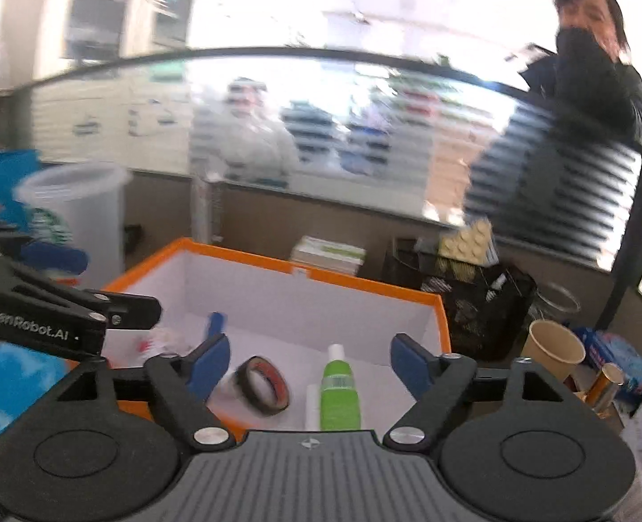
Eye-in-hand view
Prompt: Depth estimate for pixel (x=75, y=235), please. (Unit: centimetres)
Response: Around 31.2 cm.

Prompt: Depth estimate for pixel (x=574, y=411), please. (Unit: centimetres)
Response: 5.3 cm from the camera.

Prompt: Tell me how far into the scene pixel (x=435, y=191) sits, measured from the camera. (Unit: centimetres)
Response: Close to 43.9 cm.

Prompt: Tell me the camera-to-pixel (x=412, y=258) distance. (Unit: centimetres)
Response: 41.2 cm or so.

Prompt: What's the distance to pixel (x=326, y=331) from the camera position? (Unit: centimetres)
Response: About 35.7 cm.

